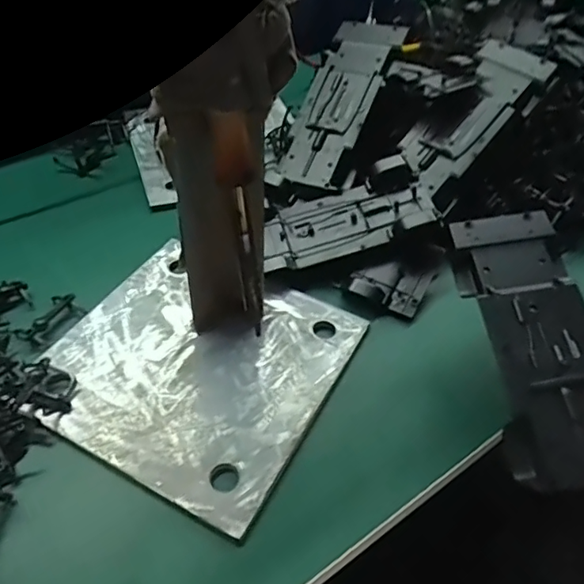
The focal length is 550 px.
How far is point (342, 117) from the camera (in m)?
0.536
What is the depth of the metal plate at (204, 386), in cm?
41.0
